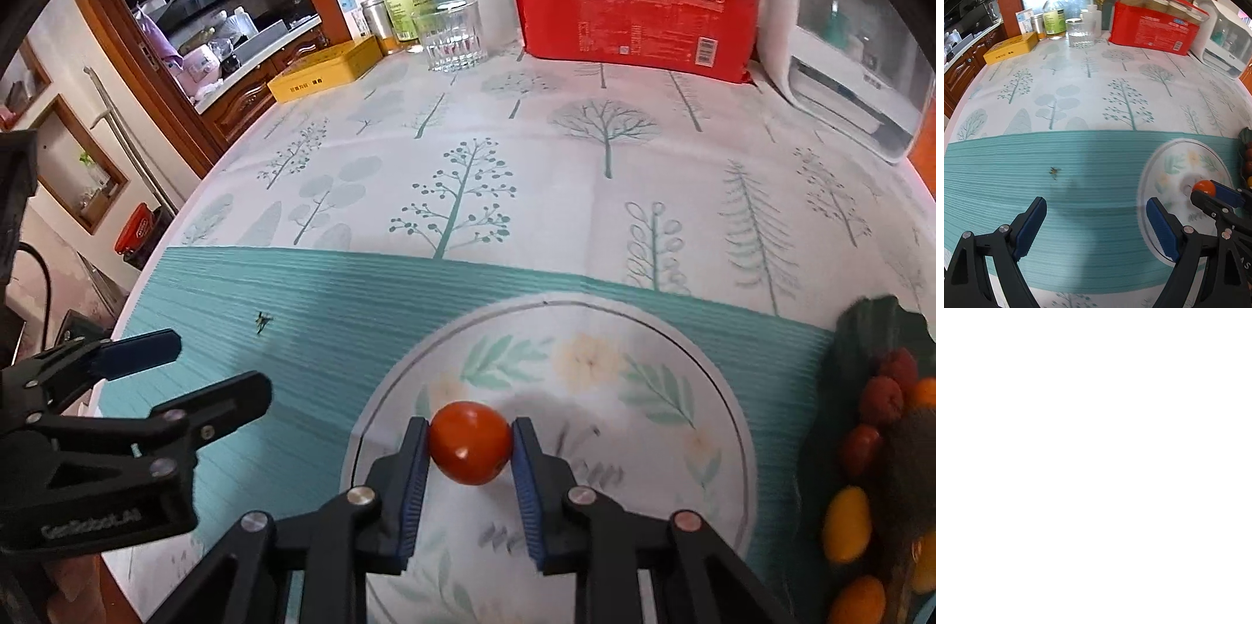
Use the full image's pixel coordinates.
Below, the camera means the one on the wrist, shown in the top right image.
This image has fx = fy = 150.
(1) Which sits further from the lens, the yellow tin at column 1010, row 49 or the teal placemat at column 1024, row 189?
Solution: The yellow tin.
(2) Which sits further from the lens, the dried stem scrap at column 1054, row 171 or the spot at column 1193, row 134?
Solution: The spot at column 1193, row 134.
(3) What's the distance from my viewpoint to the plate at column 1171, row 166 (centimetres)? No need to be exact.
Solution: 19 centimetres.
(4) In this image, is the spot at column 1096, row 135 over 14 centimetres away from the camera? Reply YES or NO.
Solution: YES.
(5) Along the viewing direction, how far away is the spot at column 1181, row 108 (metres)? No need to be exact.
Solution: 0.24 metres.
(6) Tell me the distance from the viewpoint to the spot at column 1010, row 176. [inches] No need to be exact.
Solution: 7 inches.
